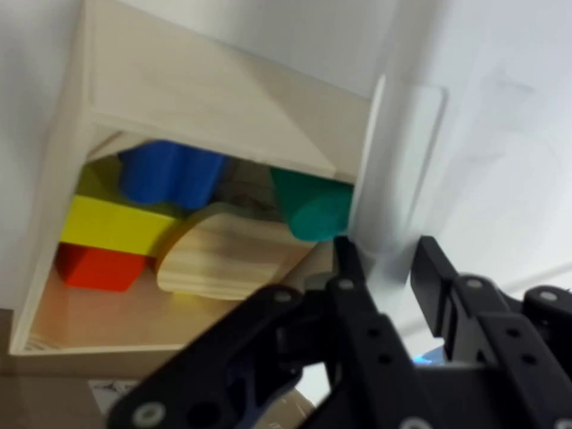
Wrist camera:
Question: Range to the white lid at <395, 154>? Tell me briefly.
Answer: Approximately 13.6 centimetres.

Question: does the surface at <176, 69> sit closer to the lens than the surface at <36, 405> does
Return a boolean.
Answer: True

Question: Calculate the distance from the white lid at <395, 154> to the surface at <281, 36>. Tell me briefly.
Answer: Roughly 7.0 centimetres.

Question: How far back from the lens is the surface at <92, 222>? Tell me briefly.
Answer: Approximately 17.7 centimetres.

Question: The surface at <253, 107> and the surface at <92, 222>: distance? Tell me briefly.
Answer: They're about 8.3 centimetres apart.

